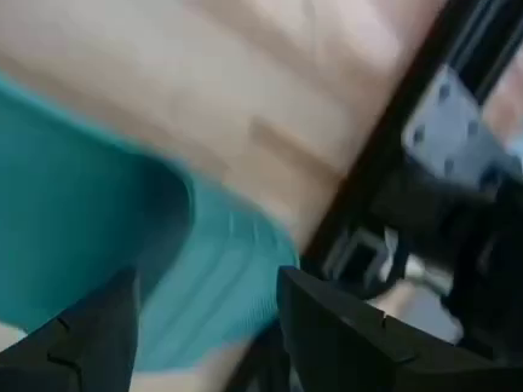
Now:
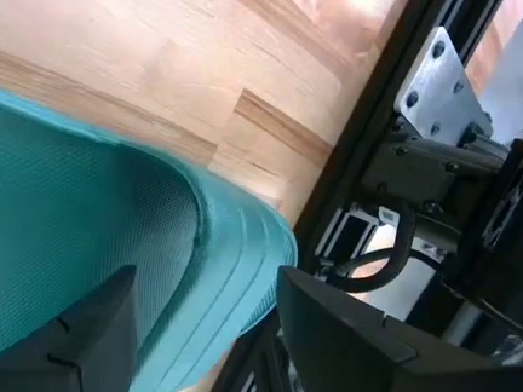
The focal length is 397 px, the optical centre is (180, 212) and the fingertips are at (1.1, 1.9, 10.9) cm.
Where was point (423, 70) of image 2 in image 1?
[428, 110]
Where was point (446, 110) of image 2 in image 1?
[458, 148]
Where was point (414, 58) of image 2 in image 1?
[418, 99]
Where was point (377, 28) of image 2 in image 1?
[385, 70]
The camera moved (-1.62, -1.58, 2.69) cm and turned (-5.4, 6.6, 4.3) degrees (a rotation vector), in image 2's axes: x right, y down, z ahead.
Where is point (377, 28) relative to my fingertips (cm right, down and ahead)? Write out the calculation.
In image 1: (385, 70)
Lens distortion: small
With the camera's turn undone = (385, 70) rotated by (5.4, -6.6, -4.3) degrees = (325, 21)
Shift in x = 325 - 377 = -52 px
Pixels from centre = 325 - 180 = 145 px
Depth = (focal length * move right - pixels from centre * move ahead) / shift = (397 * (-1.62) - 145 * 2.69) / (-52) = (-643.14 - 390.05) / (-52) = -1033.19 / (-52) = 19.9 cm
Right of the camera = (x - centre x) * depth / focal length = (377 - 180) * 19.9 / 397 = 9.9 cm
Down from the camera = (y - centre y) * depth / focal length = (28 - 212) * 19.9 / 397 = -9.2 cm
From the fingertips = (right, down, depth) - fingertips = (9.9, -9.2, 19.9) - (1.1, 1.9, 10.9) = (8.8, -11.1, 9.0) cm
Between the fingers? no
